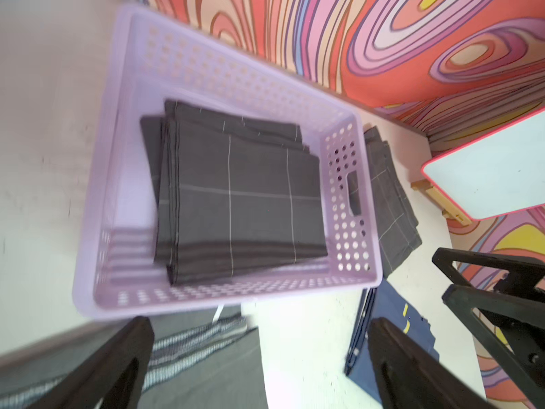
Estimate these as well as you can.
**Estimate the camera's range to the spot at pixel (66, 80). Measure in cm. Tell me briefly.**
That's 22.7 centimetres.

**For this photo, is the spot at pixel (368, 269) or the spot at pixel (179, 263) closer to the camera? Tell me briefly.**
The closer one is the spot at pixel (179, 263).

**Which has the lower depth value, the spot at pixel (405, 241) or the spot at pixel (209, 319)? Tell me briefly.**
The spot at pixel (209, 319) is closest.

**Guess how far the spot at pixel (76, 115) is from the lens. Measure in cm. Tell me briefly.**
I'd say 22.6 centimetres.

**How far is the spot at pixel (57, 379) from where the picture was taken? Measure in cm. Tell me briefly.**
Roughly 18.3 centimetres from the viewpoint.

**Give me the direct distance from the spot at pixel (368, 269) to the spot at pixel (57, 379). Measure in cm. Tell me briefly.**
35.4 centimetres

